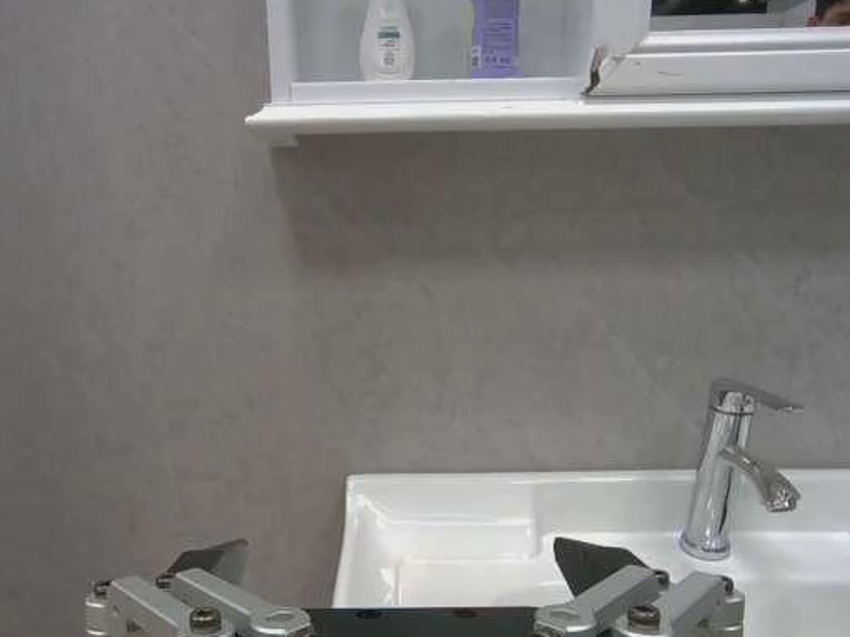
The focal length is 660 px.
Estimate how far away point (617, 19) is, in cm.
54.9
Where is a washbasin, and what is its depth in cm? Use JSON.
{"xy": [429, 541], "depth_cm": 72.3}
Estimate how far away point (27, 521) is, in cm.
81.0
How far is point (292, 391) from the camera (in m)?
0.756
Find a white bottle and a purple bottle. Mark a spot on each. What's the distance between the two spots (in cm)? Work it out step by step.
White bottle: pixel (389, 50), depth: about 58.1 cm
Purple bottle: pixel (495, 25), depth: about 57.3 cm
Offset across the image: about 9.5 cm
Depth offset = 58.1 - 57.3 = 0.8 cm
Total distance = sqrt(offset across the image^2 + depth offset^2) = sqrt(9.5^2 + 0.8^2) = 9.5 cm
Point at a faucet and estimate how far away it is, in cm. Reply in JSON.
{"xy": [734, 401], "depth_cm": 65.0}
